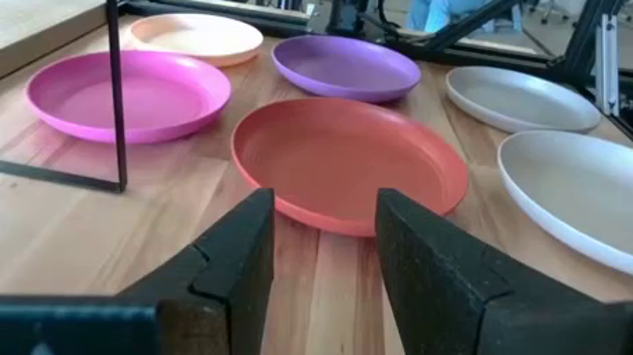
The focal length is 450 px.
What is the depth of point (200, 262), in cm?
6.7
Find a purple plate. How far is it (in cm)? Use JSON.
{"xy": [338, 66], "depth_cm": 63.3}
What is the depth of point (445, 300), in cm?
7.0
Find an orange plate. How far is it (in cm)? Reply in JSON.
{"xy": [325, 149], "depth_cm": 43.4}
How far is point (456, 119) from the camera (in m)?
0.539
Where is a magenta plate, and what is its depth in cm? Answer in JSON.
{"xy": [177, 89], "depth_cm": 51.3}
